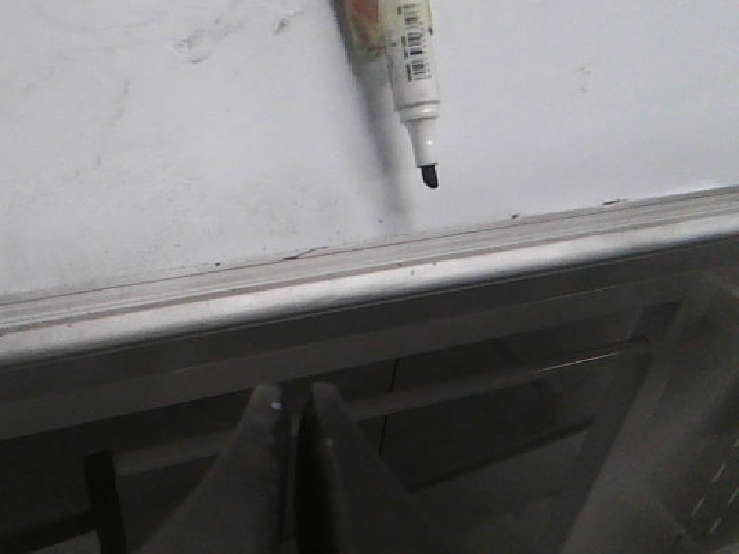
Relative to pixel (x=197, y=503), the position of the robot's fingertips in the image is higher.
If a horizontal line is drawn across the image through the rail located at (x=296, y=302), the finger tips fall below it.
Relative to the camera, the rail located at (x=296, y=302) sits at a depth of 20.4 cm.
